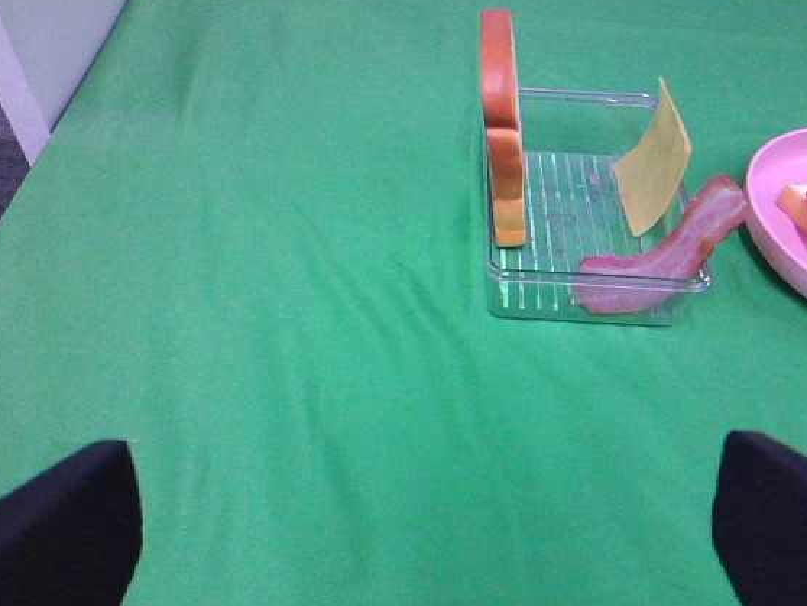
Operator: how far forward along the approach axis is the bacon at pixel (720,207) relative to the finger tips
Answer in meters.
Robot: 0.315 meters
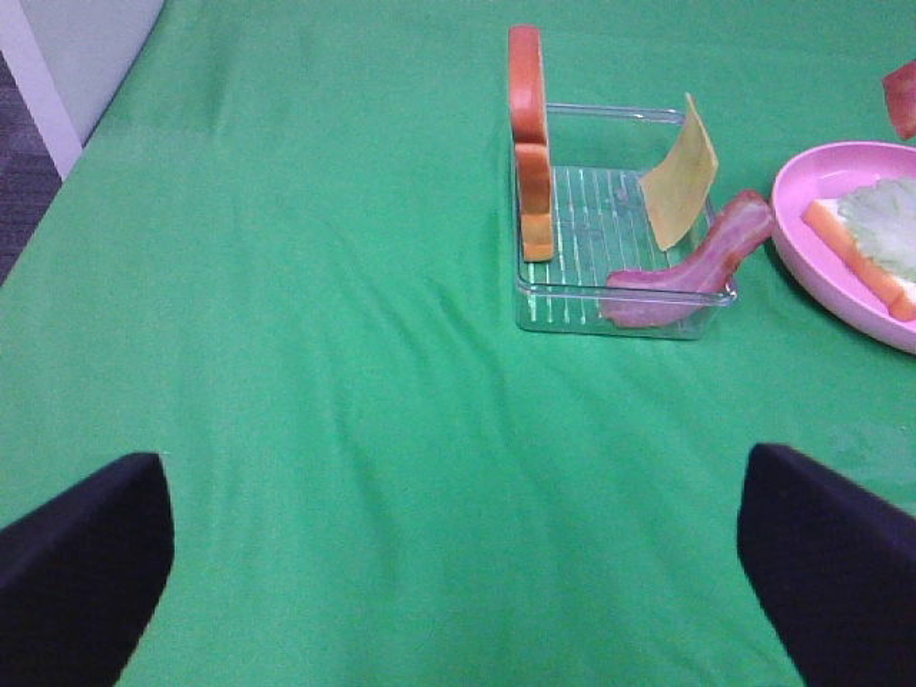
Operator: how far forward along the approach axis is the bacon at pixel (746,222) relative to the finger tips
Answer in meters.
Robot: 0.315 meters
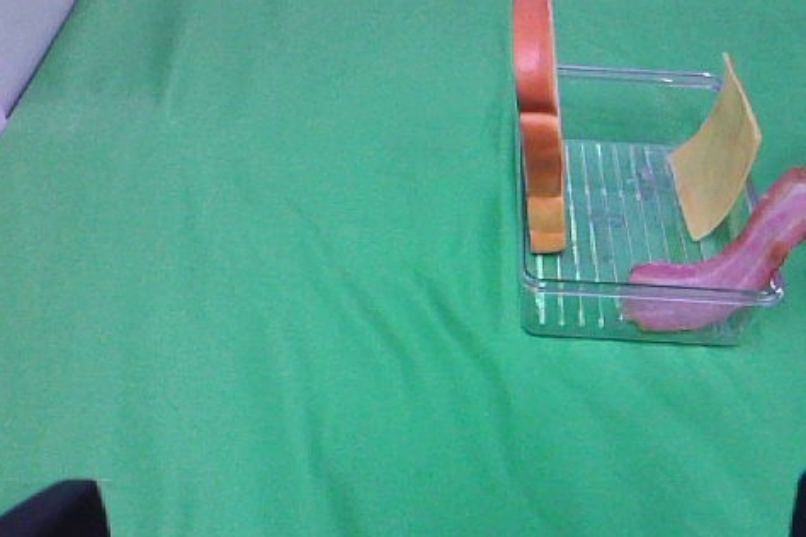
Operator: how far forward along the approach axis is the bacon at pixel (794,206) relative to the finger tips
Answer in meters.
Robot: 0.315 meters
